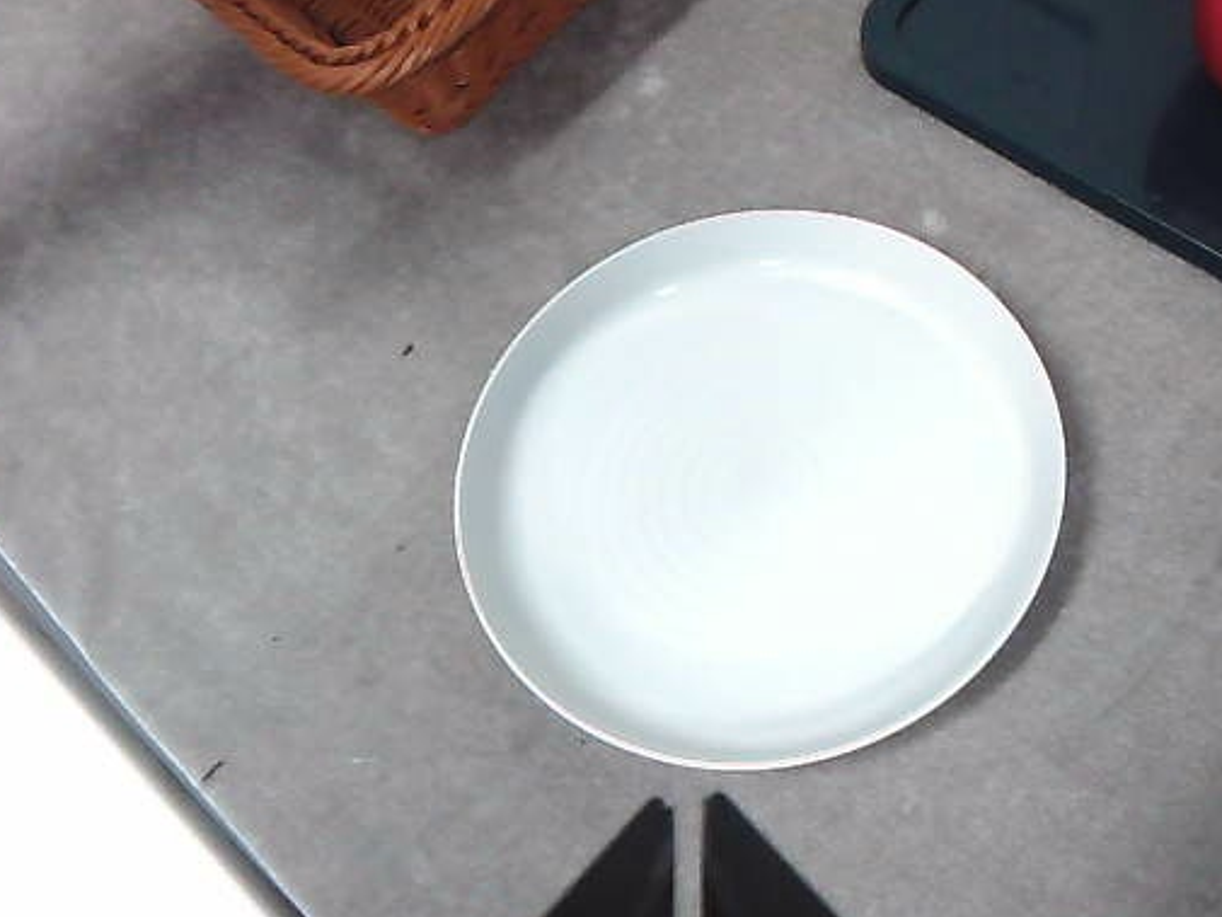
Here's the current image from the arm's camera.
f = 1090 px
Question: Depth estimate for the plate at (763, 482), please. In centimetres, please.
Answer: 34.5cm

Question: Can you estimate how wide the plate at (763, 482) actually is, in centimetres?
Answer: 18.5cm

